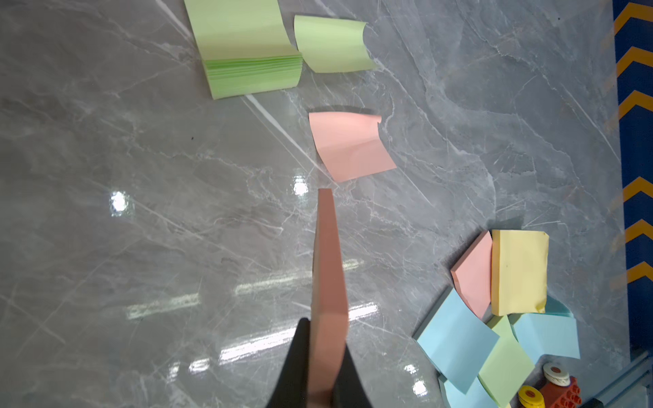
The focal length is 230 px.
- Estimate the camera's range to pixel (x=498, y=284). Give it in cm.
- 29.3 cm.
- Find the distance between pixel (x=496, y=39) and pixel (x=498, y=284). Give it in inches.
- 12.4 in.
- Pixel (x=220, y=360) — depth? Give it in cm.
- 19.5 cm.
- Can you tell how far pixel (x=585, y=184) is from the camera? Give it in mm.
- 398 mm.
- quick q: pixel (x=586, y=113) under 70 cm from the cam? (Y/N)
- Y.
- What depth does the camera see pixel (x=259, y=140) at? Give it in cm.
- 20.6 cm.
